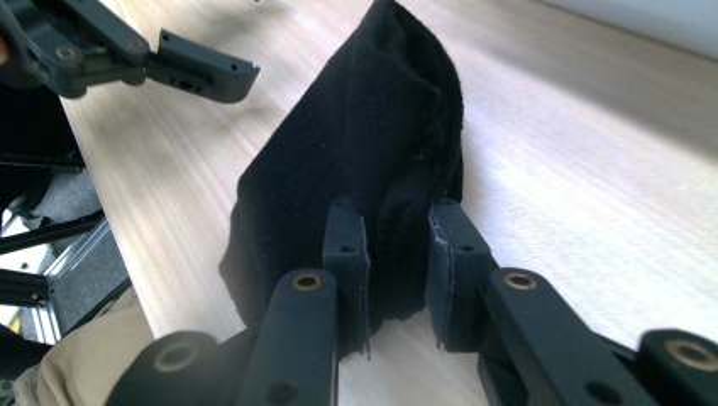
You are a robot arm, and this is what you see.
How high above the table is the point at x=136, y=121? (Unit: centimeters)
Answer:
0.0 cm.
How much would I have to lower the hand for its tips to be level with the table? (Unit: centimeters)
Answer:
2.2 cm.
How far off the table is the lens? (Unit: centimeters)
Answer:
12.4 cm.
